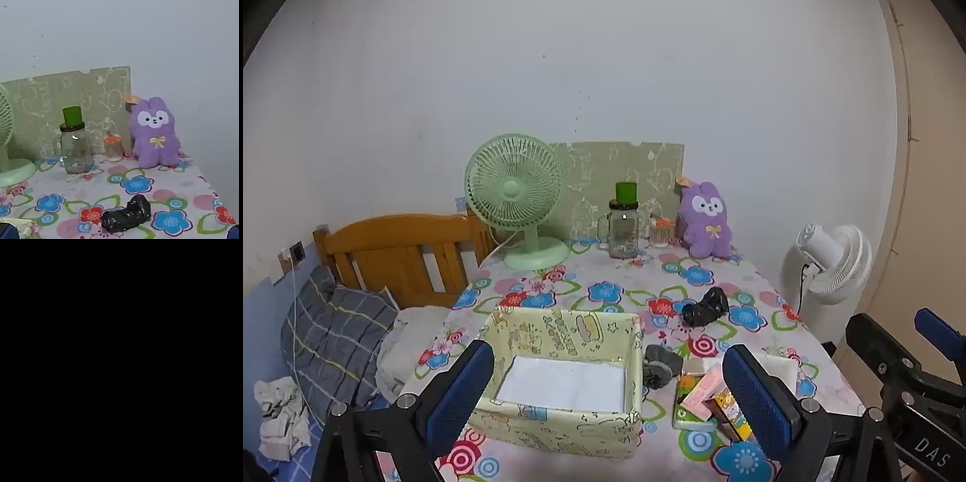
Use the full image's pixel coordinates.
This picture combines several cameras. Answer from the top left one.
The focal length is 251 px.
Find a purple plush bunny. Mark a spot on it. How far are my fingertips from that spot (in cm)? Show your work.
Where the fingertips would meet: at (124, 223), depth ≈ 12.9 cm
Purple plush bunny: at (156, 134), depth ≈ 68.8 cm
Ahead = object depth - fingertip depth = 68.8 - 12.9 = 55.9 cm
Right of the fingertips ≈ 9.3 cm
Down from the fingertips ≈ -9.2 cm
Total distance = sqrt(ahead^2 + right^2 + down^2) = sqrt(55.9^2 + 9.3^2 + (-9.2)^2) = 57.4 cm
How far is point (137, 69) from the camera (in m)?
0.737
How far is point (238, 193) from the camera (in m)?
0.914
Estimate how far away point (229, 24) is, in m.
0.685
